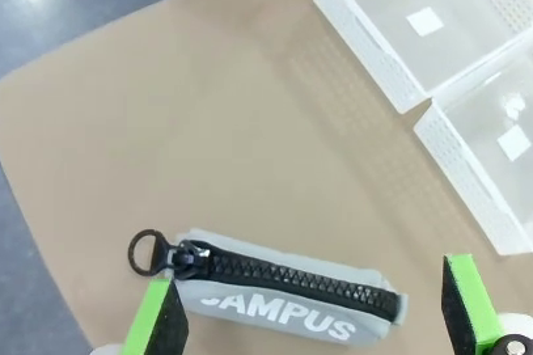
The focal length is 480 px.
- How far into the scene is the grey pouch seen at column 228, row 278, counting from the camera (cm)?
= 37.4
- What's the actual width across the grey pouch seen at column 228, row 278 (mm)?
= 75
